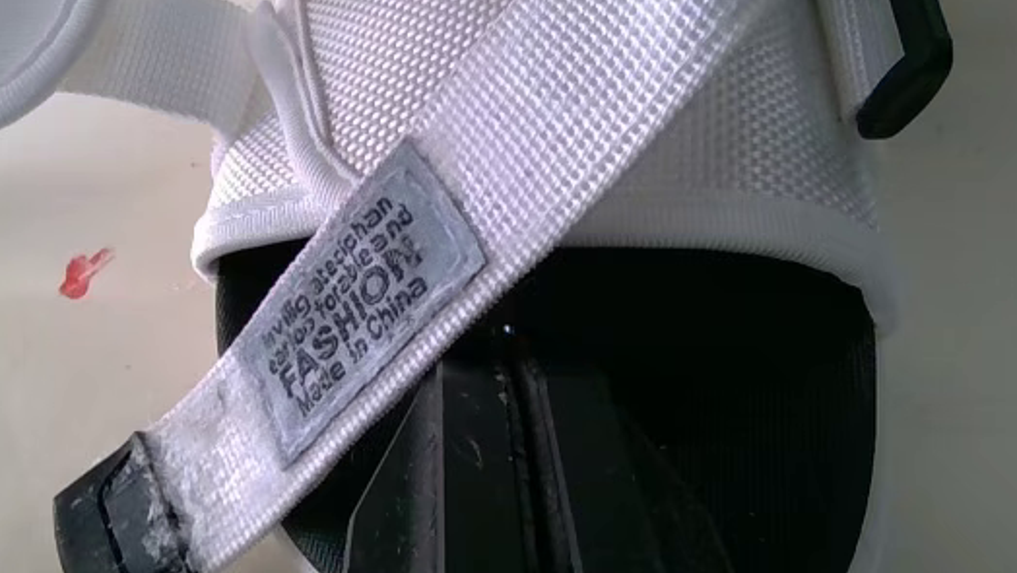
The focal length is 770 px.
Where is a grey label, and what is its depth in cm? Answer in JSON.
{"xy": [398, 251], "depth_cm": 8.5}
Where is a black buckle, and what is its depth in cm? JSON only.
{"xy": [119, 537], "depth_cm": 10.3}
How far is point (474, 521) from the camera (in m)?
0.061
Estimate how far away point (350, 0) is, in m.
0.112
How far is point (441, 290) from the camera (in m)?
0.082
